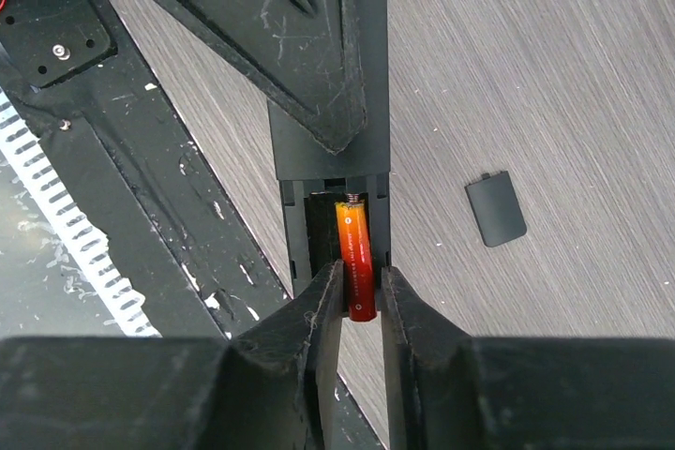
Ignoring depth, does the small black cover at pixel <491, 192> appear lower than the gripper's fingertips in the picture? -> no
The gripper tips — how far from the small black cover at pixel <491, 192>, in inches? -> 8.6 in
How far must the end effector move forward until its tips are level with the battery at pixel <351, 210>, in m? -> 0.007 m
